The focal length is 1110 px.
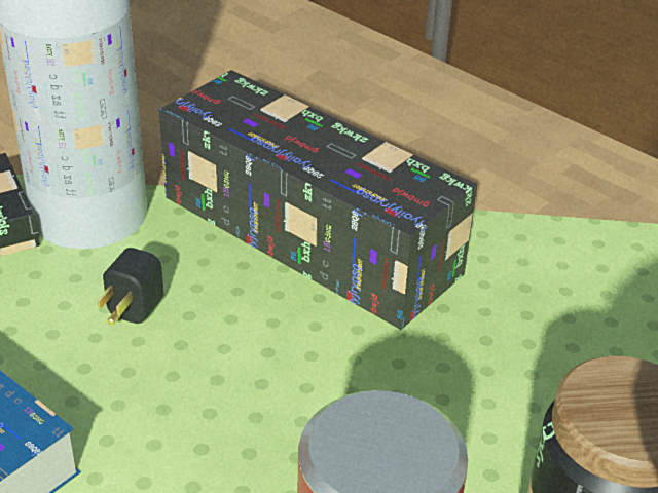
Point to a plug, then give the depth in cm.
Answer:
[132,286], 63.2 cm

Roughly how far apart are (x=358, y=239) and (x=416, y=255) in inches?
1.43

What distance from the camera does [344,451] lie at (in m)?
0.42

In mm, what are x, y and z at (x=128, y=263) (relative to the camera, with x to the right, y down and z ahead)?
(-116, 10, 638)

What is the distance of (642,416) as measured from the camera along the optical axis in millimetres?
443

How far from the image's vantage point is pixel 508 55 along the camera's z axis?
2.34 metres

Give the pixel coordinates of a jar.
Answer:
(611, 428)

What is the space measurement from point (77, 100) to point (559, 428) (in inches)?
13.53

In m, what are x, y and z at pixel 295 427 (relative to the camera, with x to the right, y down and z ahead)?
(-0.018, 0.097, 0.595)

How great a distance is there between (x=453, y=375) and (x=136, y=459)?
7.21 inches

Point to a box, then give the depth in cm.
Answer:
(319, 195), 64.4 cm

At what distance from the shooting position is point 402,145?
2.658 ft

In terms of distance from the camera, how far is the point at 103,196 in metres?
0.69

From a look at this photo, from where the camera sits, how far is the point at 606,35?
242.5cm

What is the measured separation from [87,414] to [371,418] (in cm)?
21.7

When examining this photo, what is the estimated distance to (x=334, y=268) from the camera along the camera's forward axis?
668 mm

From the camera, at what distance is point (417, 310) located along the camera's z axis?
0.66 metres

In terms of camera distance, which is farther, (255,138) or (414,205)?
(255,138)
